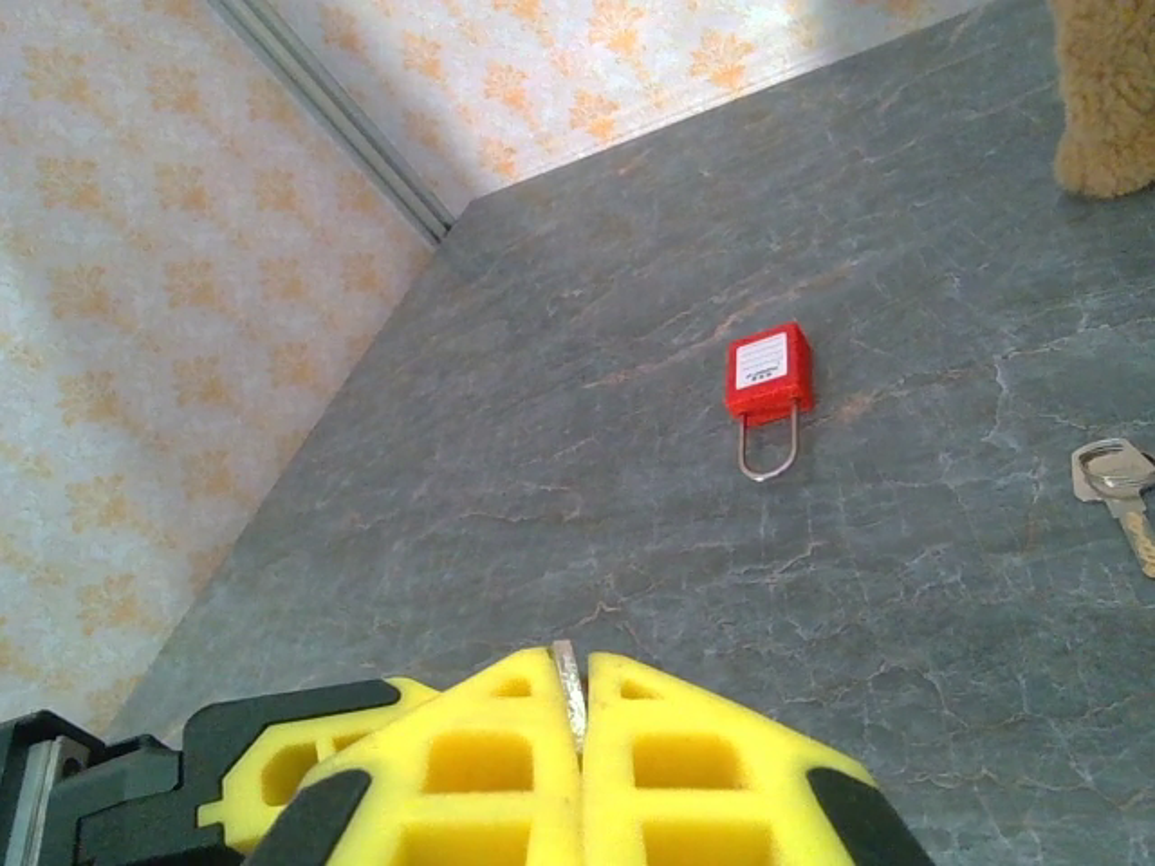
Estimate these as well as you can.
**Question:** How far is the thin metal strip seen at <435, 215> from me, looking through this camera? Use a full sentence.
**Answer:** The z-distance from the camera to the thin metal strip seen at <435, 215> is 87.0 cm.

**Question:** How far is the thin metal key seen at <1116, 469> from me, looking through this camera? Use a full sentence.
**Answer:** The z-distance from the camera to the thin metal key seen at <1116, 469> is 24.0 cm.

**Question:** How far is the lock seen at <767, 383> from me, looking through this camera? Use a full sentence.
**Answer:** The z-distance from the camera to the lock seen at <767, 383> is 34.1 cm.

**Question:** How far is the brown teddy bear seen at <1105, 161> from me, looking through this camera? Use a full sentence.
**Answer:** The z-distance from the camera to the brown teddy bear seen at <1105, 161> is 29.8 cm.

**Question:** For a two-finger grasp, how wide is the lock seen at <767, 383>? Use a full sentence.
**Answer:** For the lock seen at <767, 383>, the width is 4.1 cm.

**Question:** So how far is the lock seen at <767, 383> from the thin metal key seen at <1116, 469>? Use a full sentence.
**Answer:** The estimated distance from the thin metal key seen at <1116, 469> to the lock seen at <767, 383> is 14.2 cm.

